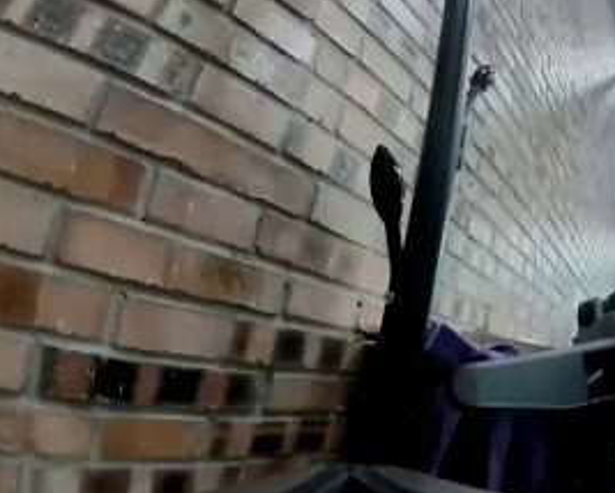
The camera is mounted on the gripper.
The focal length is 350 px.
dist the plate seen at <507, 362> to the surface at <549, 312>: not found
the surface at <429, 1> ↔ the surface at <293, 190> distance: 0.493 m
the surface at <590, 49> farther than the pole seen at <445, 100> by: 1.305 m
the surface at <86, 160> depth from viewpoint: 0.295 m
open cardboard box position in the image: not in this picture
